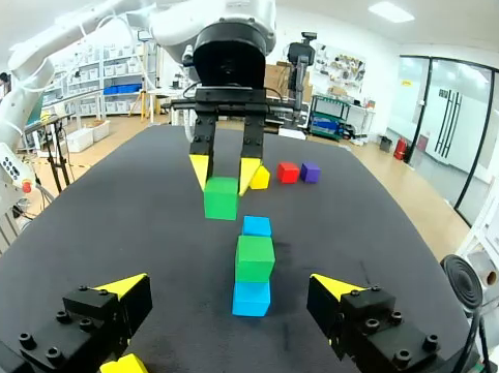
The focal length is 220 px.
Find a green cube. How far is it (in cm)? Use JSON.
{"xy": [255, 252], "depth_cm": 17.5}
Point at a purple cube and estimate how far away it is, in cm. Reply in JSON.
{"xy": [310, 172], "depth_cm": 41.4}
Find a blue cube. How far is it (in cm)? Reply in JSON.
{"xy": [250, 296], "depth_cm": 17.3}
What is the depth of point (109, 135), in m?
2.89
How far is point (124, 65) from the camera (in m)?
3.40
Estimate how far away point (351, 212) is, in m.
0.35
